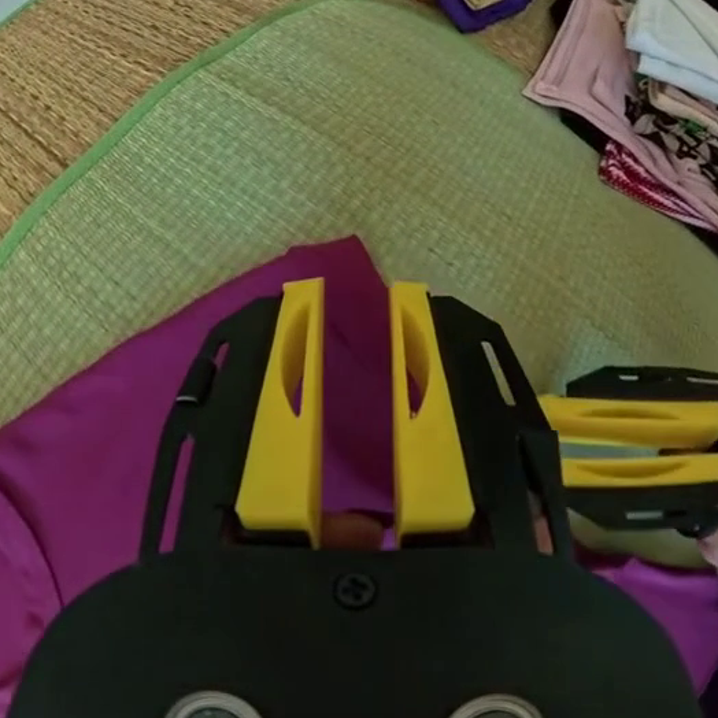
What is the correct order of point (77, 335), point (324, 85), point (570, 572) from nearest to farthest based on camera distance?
point (570, 572)
point (77, 335)
point (324, 85)

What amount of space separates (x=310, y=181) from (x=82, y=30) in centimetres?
31.7

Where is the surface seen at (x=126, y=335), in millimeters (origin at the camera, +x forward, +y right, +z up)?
(218, -146, 11)

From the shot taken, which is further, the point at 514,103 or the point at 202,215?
the point at 514,103

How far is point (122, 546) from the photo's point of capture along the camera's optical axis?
0.196m

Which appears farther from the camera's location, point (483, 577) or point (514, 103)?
point (514, 103)

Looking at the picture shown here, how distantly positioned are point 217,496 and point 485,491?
50 millimetres

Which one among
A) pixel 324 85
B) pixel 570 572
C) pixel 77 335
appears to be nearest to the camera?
pixel 570 572

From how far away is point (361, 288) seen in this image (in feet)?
0.810

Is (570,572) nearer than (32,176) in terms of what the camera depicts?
Yes

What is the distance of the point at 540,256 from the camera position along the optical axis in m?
0.281

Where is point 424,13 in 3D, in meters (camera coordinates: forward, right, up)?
(0.314, 0.074, 0.379)

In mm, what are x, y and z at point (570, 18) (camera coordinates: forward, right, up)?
(316, 272, 414)

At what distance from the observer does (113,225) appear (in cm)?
22.4

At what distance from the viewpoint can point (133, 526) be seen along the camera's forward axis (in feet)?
0.655

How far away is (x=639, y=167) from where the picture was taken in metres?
0.299

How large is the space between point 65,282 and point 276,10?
32.8 centimetres

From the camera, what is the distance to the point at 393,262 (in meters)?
0.257

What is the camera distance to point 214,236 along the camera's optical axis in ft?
0.777

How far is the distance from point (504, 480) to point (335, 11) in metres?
0.437

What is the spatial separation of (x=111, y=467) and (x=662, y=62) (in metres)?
0.540

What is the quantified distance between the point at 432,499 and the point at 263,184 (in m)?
0.246

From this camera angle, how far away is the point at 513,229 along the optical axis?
11.04 inches
